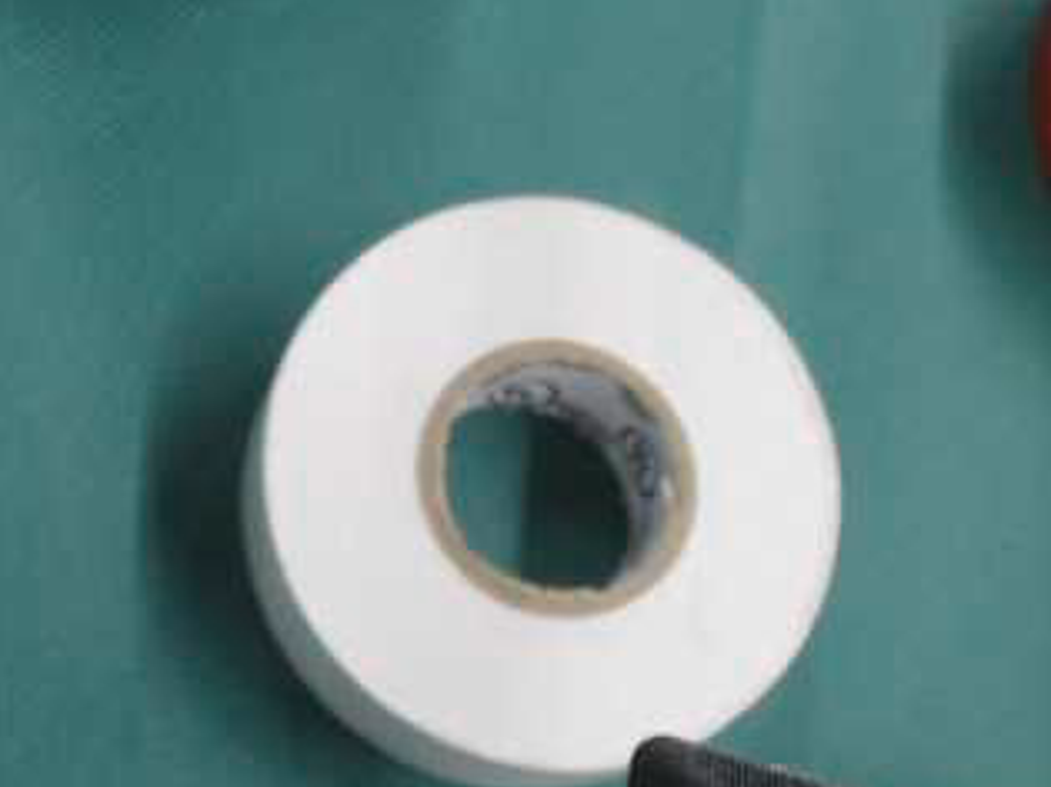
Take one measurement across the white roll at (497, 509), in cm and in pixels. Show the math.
Actual span ≈ 7.7 cm
Endpoints: (271, 623), (799, 359)
Apparent span = √((799 - 271)² + (623 - 359)²) = 590 px
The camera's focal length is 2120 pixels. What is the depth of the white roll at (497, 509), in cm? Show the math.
Distance = focal length · actual span / apparent span = 2120 · 7.7 / 590 = 27.7 cm
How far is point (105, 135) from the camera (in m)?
0.28
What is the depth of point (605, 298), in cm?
27.4
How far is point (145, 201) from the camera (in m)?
0.28
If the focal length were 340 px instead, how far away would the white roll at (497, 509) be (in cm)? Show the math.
Distance = focal length · actual span / apparent span = 340 · 7.7 / 590 = 4.4 cm
